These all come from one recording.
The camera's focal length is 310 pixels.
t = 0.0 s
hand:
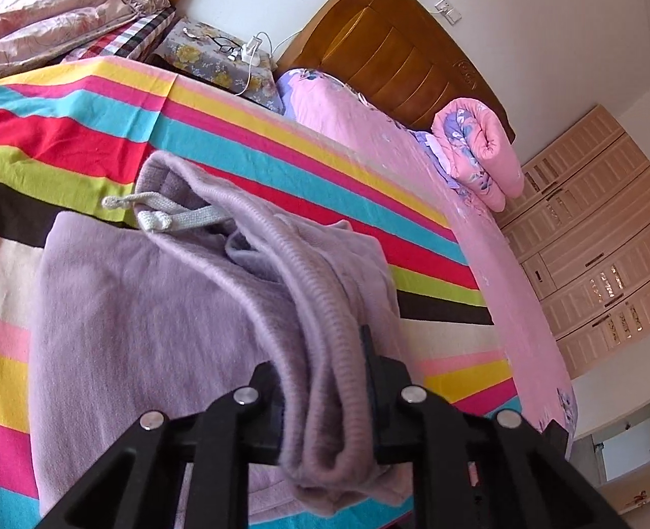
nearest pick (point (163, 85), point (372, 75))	Point (163, 85).
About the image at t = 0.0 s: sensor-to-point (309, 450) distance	6.9 cm.
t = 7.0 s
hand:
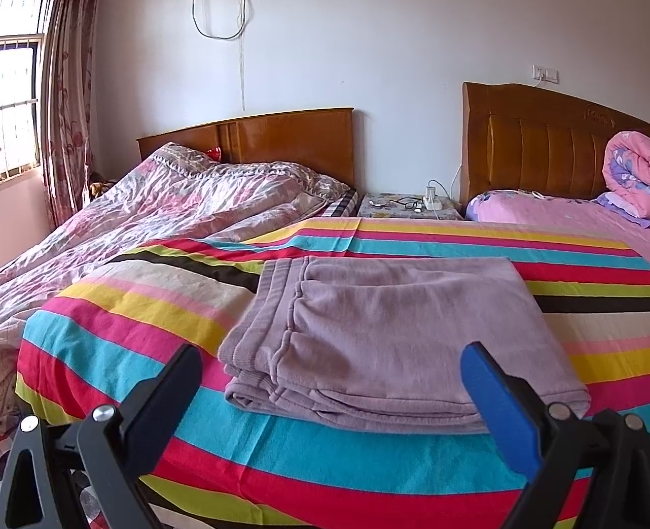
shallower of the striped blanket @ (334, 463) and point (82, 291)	The striped blanket @ (334, 463).
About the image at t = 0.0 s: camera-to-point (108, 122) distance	25.4 cm.
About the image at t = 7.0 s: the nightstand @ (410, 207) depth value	149.1 cm.
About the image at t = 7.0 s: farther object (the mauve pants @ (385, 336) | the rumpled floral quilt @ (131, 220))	The rumpled floral quilt.
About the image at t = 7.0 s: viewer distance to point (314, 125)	163.9 cm.
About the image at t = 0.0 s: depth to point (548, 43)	136.8 cm.
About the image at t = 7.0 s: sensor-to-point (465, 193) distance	155.4 cm.
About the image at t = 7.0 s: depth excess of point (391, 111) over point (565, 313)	123.8 cm.
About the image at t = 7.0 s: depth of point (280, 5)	137.2 cm.
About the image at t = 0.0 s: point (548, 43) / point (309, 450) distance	261.1 cm.
